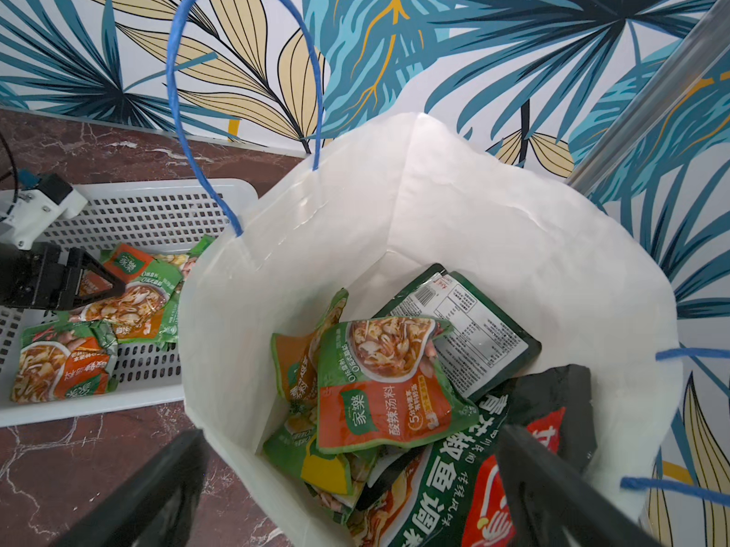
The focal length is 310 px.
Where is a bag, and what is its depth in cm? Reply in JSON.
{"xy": [405, 202], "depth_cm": 34.5}
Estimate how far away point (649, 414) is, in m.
0.162
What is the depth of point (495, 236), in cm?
30.6
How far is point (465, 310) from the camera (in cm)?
32.5
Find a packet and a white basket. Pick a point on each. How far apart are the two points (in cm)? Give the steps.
Packet: at (67, 354), depth ≈ 37.6 cm
White basket: at (159, 215), depth ≈ 44.0 cm
Offset across the image ≈ 18.1 cm
Depth offset = 44.0 - 37.6 = 6.4 cm
Straight-line distance = √(offset across the image² + depth offset²) = √(18.1² + 6.4²) = 19.2 cm
